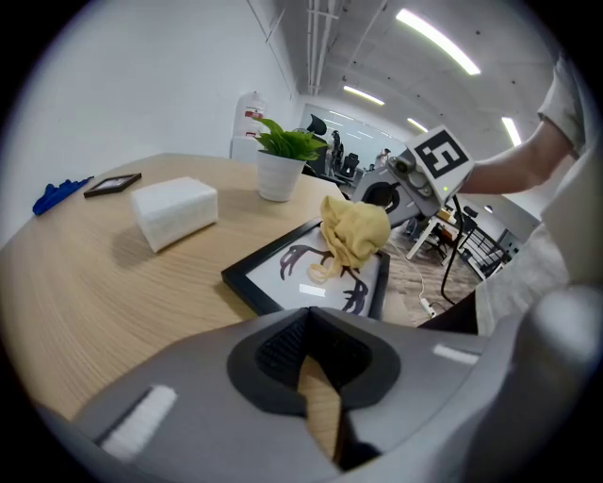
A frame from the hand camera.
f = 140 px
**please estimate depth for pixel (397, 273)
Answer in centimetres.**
148.2 cm

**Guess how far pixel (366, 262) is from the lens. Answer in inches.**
7.9 in

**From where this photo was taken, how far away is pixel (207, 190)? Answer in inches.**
6.3 in

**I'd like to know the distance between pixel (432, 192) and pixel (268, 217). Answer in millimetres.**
256 mm

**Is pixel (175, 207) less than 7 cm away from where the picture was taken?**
No

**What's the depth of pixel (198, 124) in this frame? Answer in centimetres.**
71.8 cm

